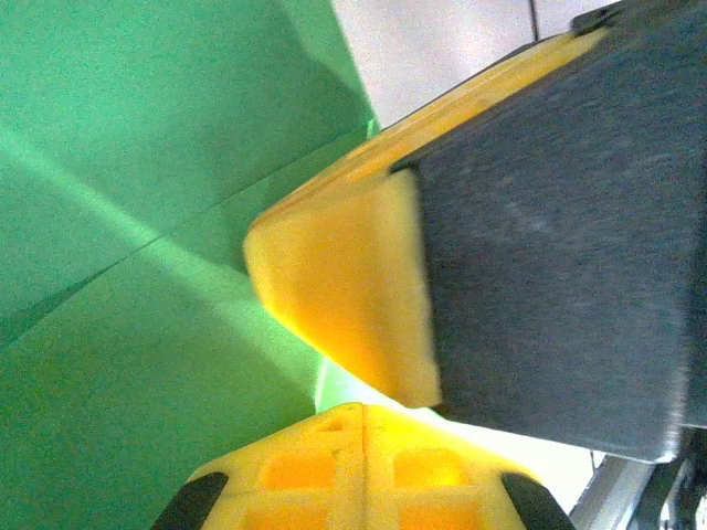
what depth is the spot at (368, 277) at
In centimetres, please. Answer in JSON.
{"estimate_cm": 5.6}
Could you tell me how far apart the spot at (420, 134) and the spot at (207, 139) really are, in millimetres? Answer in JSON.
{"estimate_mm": 37}
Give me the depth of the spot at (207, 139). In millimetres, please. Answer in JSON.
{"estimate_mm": 75}
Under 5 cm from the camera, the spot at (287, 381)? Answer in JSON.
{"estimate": false}
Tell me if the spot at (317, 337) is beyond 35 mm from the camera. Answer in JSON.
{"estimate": true}
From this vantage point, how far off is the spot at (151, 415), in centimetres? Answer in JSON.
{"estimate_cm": 7.2}
